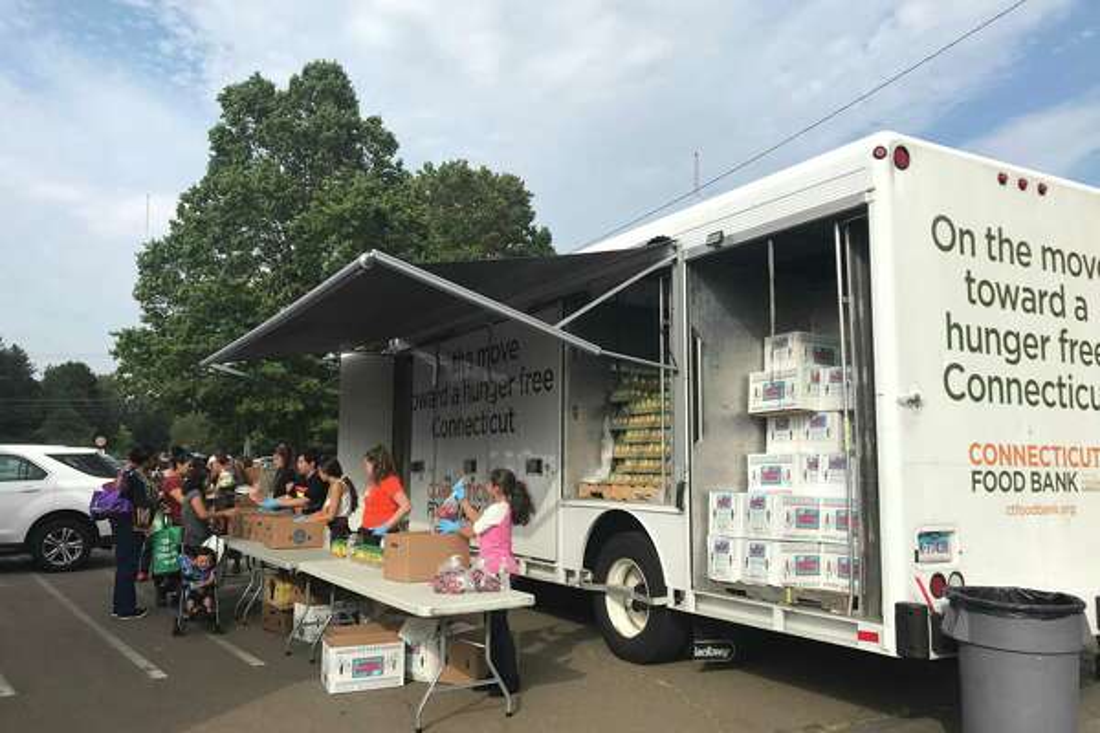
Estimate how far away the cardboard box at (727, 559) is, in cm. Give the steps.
Edges: (724, 535), (724, 582)
Actual span ≈ 29.6 cm
Apparent span = 582 - 535 = 47 px
Focal length ≈ 890 px
Depth = focal length * actual span / apparent span = 890 * 29.6 / 47 = 560.5 cm
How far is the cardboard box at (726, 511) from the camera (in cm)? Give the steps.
Edges: (726, 490), (726, 535)
Actual span ≈ 28.6 cm
Apparent span = 535 - 490 = 45 px
Depth = focal length * actual span / apparent span = 890 * 28.6 / 45 = 565.6 cm
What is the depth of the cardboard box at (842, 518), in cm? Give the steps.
Edges: (839, 498), (839, 542)
Actual span ≈ 25.2 cm
Apparent span = 542 - 498 = 44 px
Depth = focal length * actual span / apparent span = 890 * 25.2 / 44 = 509.7 cm
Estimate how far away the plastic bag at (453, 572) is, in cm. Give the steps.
Edges: (431, 582), (474, 582)
Actual span ≈ 26.5 cm
Apparent span = 474 - 431 = 43 px
Depth = focal length * actual span / apparent span = 890 * 26.5 / 43 = 548.5 cm
